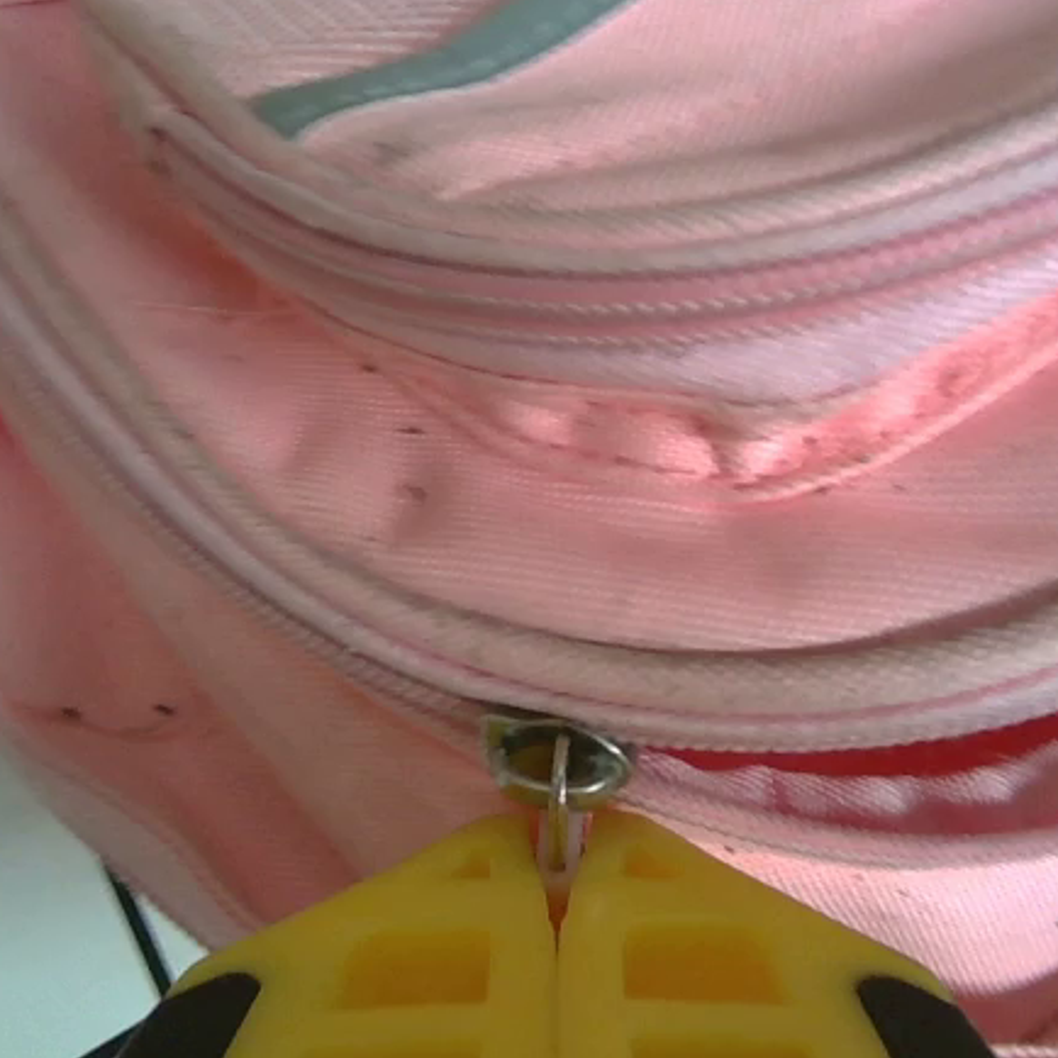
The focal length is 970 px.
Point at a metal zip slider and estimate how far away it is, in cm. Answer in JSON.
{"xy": [552, 766], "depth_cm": 8.7}
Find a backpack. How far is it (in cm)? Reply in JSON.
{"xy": [349, 366], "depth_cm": 9.9}
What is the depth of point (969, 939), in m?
0.100
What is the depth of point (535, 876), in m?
0.079
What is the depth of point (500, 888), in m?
0.076
